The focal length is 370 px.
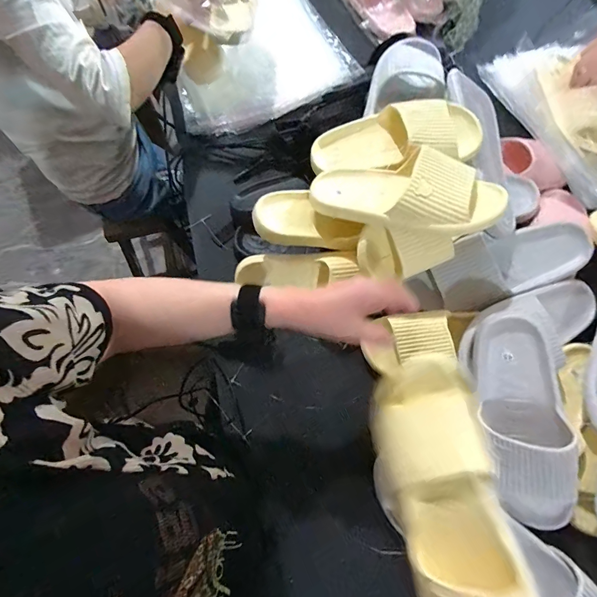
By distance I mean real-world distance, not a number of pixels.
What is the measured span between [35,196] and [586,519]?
2.111 m

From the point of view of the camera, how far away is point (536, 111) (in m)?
0.713

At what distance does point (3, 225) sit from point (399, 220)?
1.954 metres

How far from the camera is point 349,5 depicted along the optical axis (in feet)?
2.789

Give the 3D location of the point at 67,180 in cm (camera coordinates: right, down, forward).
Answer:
(-54.2, -27.6, 86.7)

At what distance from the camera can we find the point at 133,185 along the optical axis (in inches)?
35.59

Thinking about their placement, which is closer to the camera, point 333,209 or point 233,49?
point 333,209

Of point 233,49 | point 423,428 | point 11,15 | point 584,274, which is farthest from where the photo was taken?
point 233,49

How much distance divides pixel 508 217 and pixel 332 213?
0.276 m

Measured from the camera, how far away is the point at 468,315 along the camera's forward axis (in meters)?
0.569

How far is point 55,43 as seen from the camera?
0.523 meters

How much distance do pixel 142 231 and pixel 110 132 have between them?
0.266 m

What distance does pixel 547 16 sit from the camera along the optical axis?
0.855 metres

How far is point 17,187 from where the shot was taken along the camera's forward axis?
65.82 inches

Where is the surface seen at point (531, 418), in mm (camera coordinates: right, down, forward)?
(298, 154, 472)

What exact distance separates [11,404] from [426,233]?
0.435 meters

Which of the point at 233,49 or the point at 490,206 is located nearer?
the point at 490,206

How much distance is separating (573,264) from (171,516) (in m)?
0.628

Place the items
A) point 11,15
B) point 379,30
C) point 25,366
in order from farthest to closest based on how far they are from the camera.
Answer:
point 379,30, point 11,15, point 25,366

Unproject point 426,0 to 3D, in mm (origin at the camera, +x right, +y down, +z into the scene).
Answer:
(275, -640, 793)

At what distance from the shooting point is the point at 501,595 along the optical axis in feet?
0.993

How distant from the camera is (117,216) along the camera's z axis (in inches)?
36.85

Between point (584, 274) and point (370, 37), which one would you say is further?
point (370, 37)
